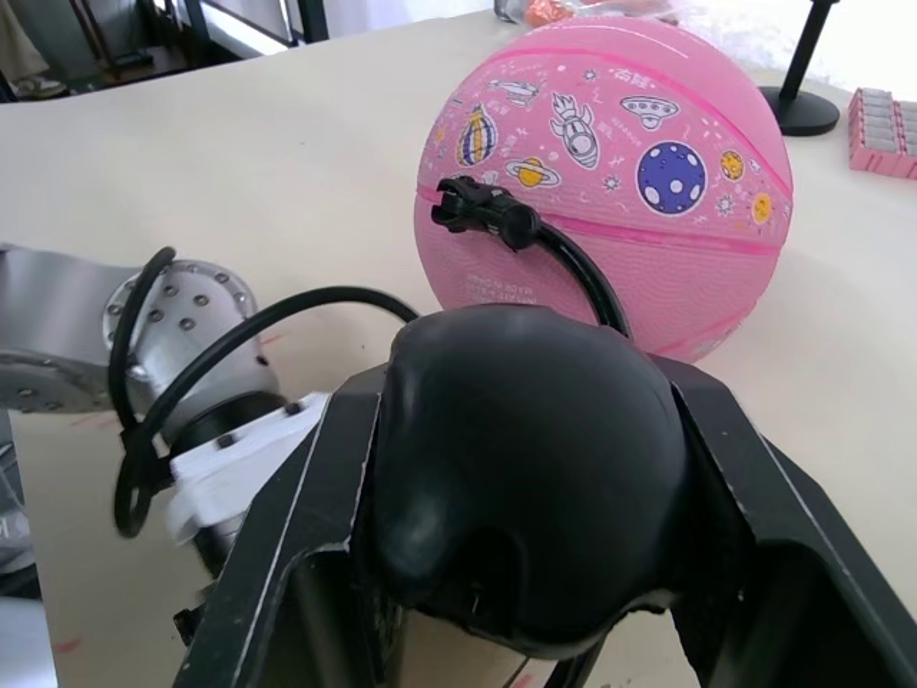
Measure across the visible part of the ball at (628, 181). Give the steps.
True size ≈ 15.5 cm
Edges: (429, 137), (790, 217)
Apparent size = √((790 − 429)² + (217 − 137)²) = 370 px
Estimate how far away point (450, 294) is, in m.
0.243
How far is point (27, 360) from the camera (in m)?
0.206
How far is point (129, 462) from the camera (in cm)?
19.0
